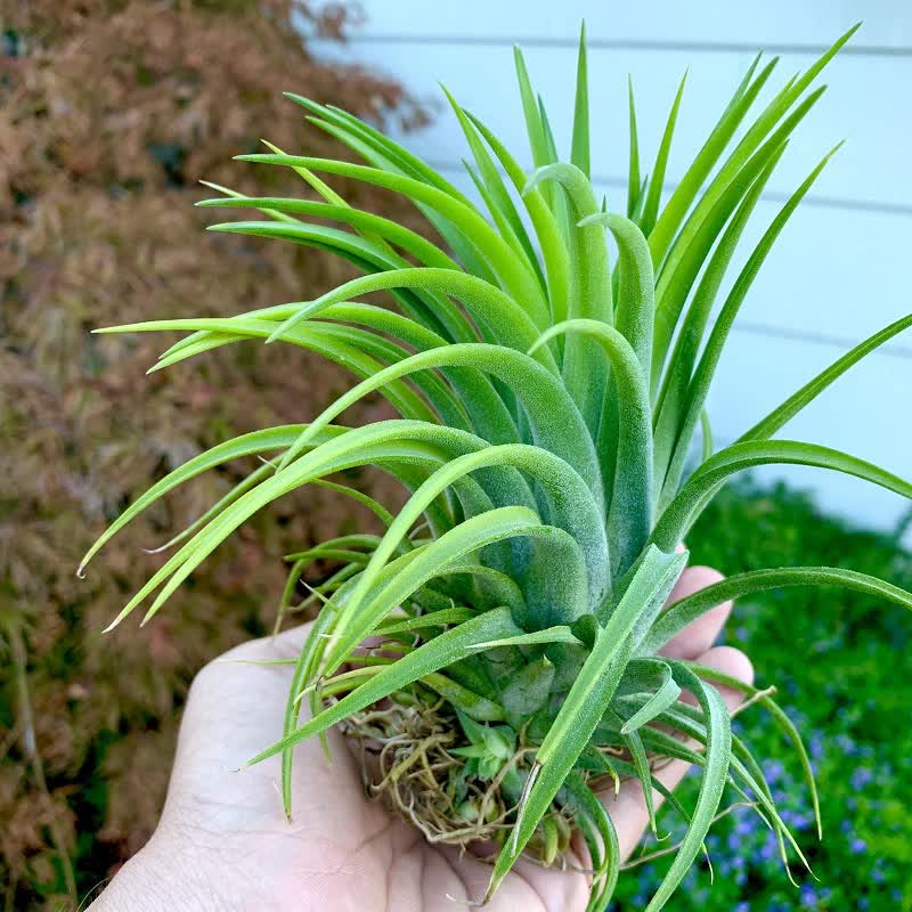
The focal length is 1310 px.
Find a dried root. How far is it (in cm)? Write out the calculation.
Position in the image: (446, 781)
Edges: (345, 719), (567, 863)
Apparent size = √((567 − 345)² + (863 − 719)²) = 265 px
Actual size ≈ 6.1 cm
Depth = focal length × actual size / apparent size = 1310 × 6.1 / 265 = 30.2 cm
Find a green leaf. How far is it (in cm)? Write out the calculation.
Position in the image: (586, 701)
Edges: (487, 893), (665, 554)
Apparent size = √((665 − 487)² + (893 − 554)²) = 383 px
Actual size ≈ 7.2 cm
Depth = focal length × actual size / apparent size = 1310 × 7.2 / 383 = 24.6 cm
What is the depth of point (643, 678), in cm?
28.4
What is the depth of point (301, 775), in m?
0.324
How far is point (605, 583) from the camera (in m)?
0.285
